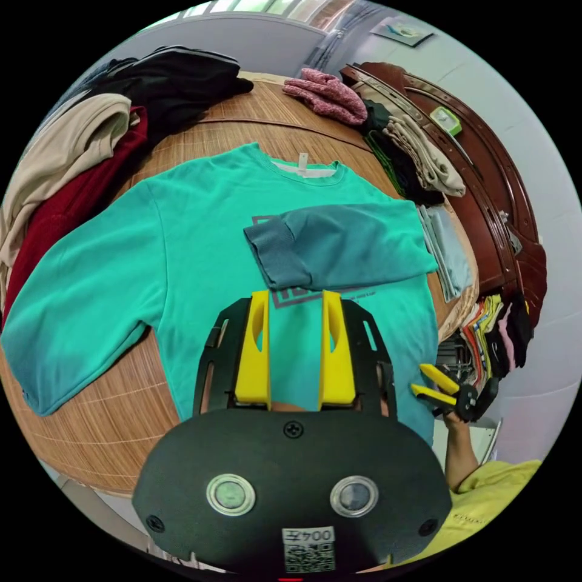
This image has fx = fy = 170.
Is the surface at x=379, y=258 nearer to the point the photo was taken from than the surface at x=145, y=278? nope
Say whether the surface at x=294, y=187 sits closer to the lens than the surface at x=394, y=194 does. yep
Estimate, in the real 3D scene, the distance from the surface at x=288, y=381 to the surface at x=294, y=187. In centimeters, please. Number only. 34.1
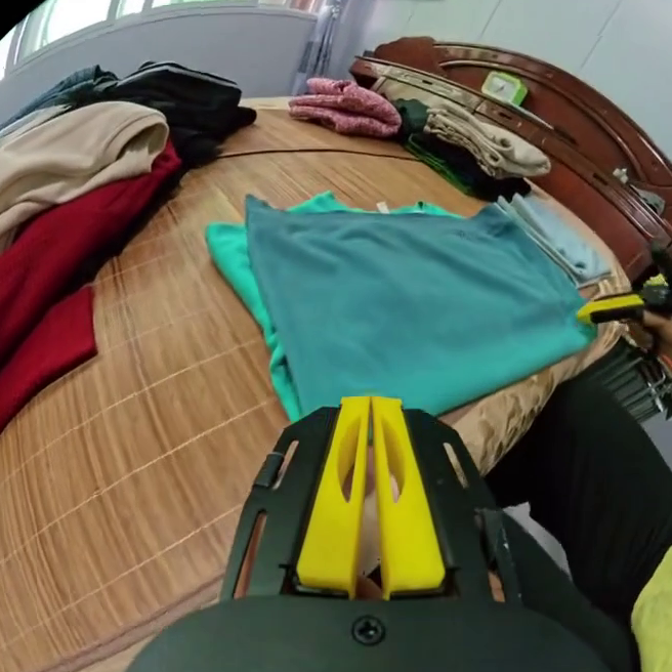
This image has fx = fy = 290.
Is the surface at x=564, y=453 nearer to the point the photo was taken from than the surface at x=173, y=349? nope
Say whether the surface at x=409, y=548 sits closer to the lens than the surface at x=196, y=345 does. yep
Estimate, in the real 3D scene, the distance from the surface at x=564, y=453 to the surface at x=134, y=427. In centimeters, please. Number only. 53.4
